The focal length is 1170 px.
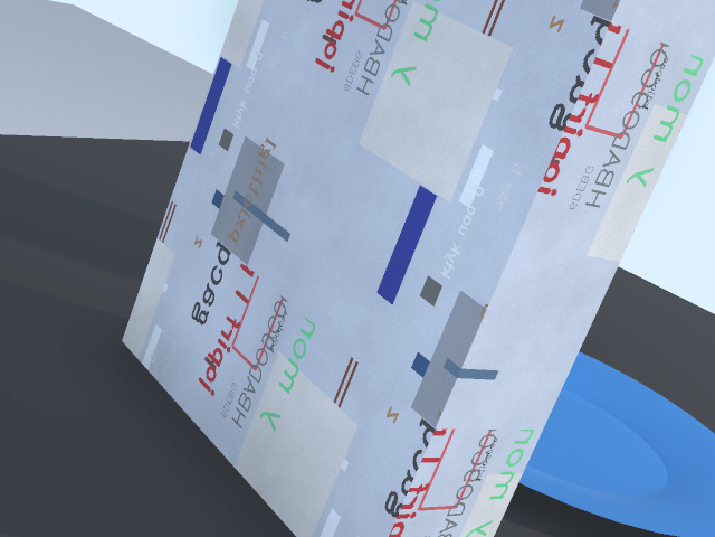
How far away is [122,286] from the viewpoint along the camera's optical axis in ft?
1.879

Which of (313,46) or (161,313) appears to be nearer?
(313,46)

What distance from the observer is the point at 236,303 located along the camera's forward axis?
1.479 ft

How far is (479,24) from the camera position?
0.368 metres

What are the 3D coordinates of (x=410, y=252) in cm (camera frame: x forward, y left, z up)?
(38.1, -1.7, 0.5)

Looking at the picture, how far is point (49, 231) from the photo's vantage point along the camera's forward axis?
0.608 meters

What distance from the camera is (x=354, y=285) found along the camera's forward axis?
400mm

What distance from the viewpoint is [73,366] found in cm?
47.3

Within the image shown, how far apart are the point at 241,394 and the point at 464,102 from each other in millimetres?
146

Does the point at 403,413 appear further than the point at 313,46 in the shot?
No

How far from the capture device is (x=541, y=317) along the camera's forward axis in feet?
1.219

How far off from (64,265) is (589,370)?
0.309m

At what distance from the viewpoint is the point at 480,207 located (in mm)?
360

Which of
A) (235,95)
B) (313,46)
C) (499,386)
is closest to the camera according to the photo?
(499,386)

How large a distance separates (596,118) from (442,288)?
7.1 cm

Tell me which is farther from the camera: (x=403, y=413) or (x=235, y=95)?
(x=235, y=95)

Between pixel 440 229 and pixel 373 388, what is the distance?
0.059m

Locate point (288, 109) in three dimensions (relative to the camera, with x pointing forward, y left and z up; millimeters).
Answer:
(438, 26, 60)

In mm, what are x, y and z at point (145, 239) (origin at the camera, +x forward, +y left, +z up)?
(651, 117, 16)

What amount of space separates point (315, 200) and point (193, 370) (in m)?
0.095

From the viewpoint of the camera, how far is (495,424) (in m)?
0.383

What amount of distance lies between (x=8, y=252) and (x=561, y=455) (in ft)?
0.929

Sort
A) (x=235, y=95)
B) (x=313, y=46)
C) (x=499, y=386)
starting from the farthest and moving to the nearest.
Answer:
(x=235, y=95) → (x=313, y=46) → (x=499, y=386)
